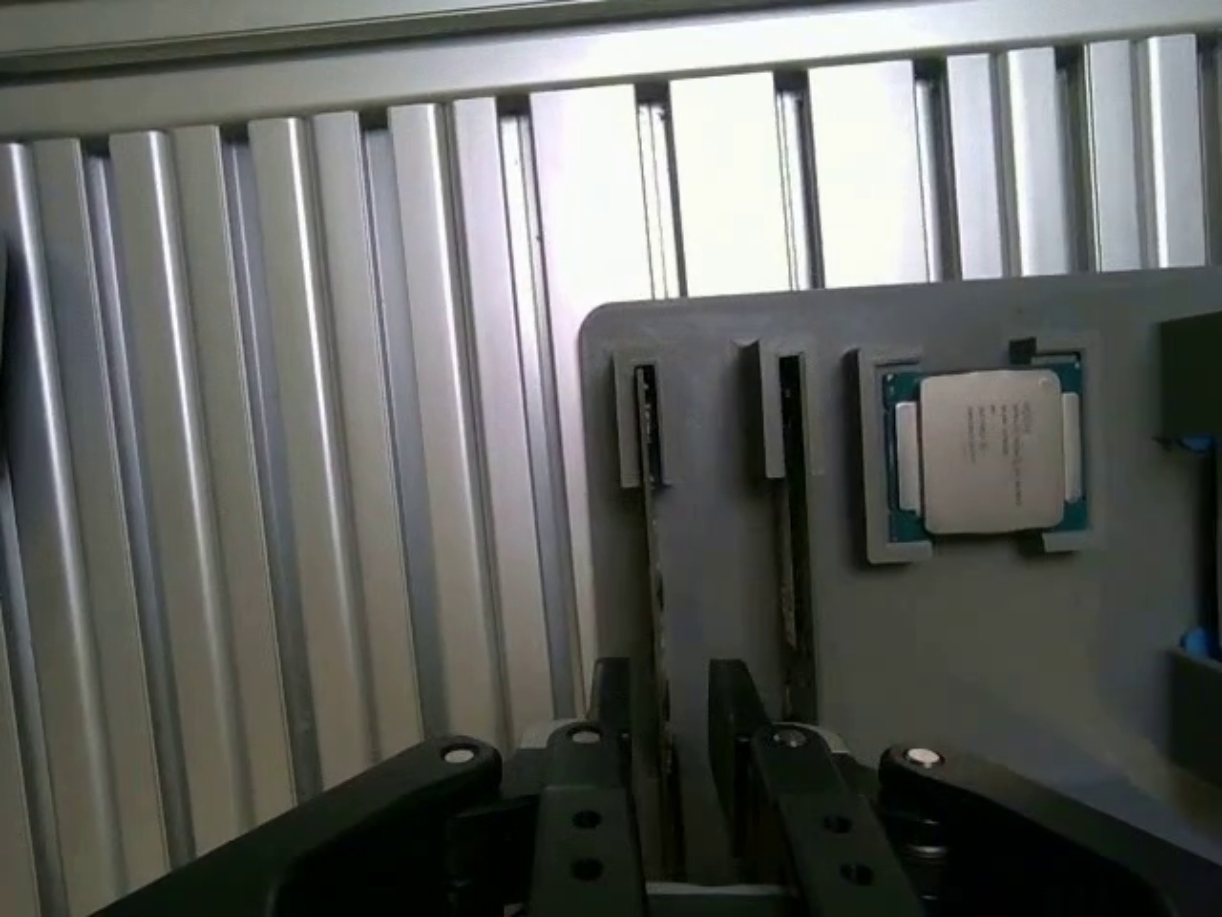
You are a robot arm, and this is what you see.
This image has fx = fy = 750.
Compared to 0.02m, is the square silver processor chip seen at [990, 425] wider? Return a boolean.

true

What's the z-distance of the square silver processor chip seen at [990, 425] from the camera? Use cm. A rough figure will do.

19

